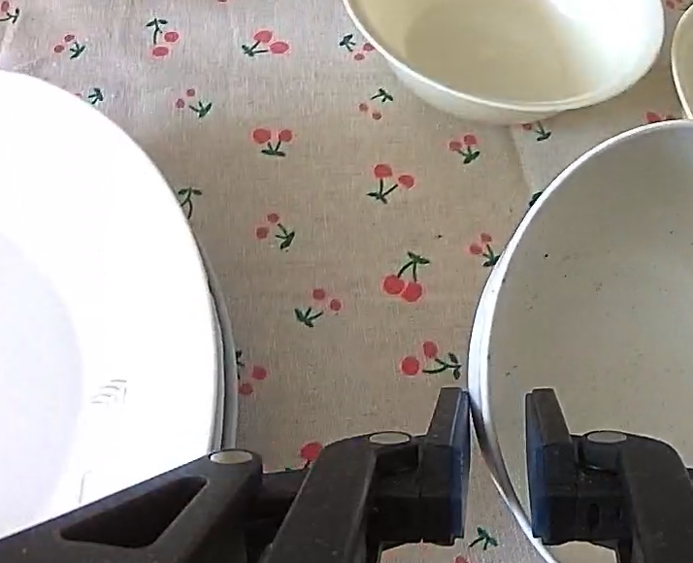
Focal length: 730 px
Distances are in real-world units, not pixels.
**Question:** So how far is the point at column 210, row 253 from the point at column 185, row 234?
**Answer:** Roughly 2 in

**Question:** So how far is the point at column 556, row 450 from the point at column 37, row 36?
**Answer:** Roughly 10 in

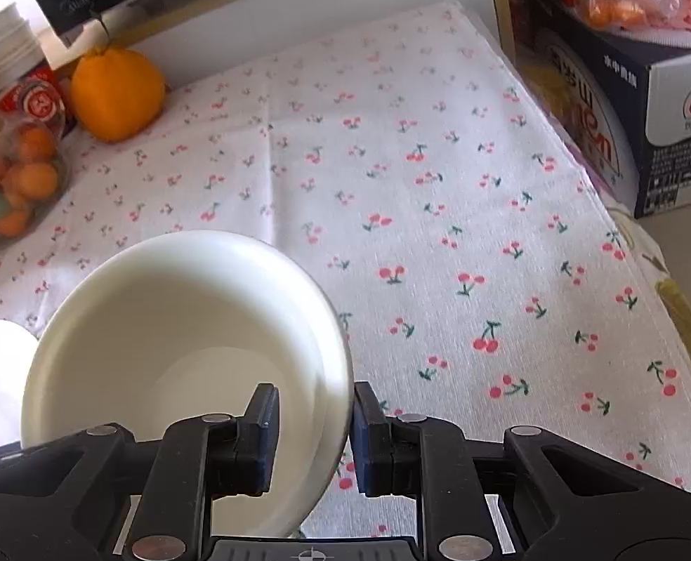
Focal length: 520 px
**Question:** So how far is the point at column 531, row 178 from the point at column 251, row 449?
**Answer:** Roughly 10 in

**Question:** So how far is the point at column 656, row 324 from the point at column 102, row 115?
**Answer:** Roughly 19 in

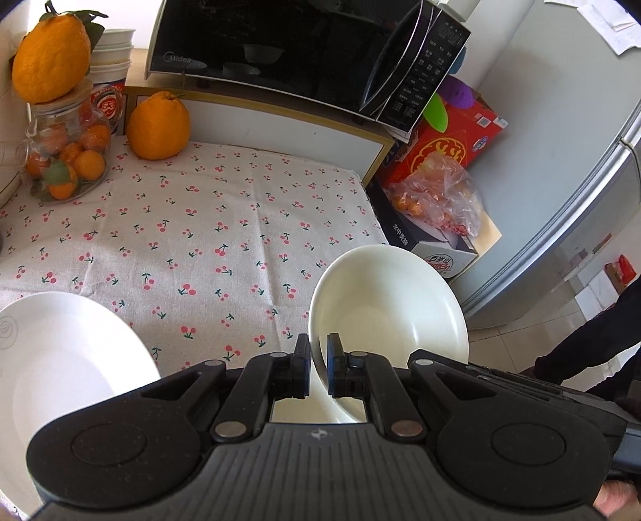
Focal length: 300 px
**Question:** So how far is the point at column 289, row 122 from the point at column 502, row 121?
**Answer:** Roughly 22 in

**Question:** So how far is the point at column 523, row 120 from the point at column 260, row 146?
**Answer:** Roughly 28 in

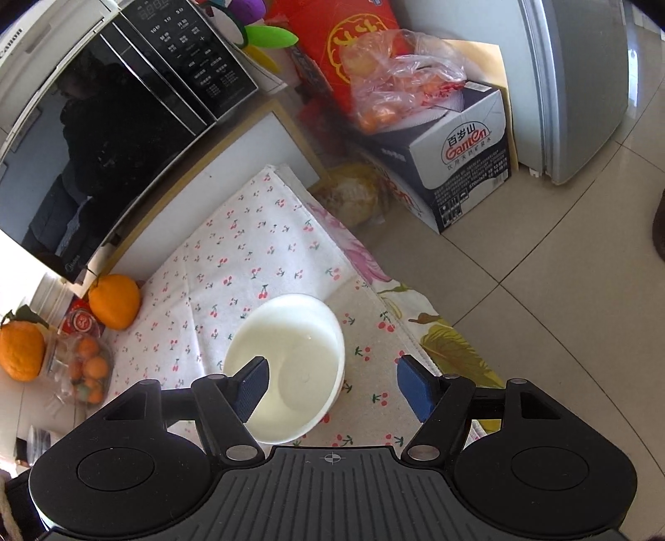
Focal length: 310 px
**Question:** So how far is the point at column 382, row 317 from the point at column 238, row 178?
**Answer:** Roughly 15 in

**Question:** So how far is the point at column 355, row 311 from the point at column 360, row 420?
**Answer:** Roughly 4 in

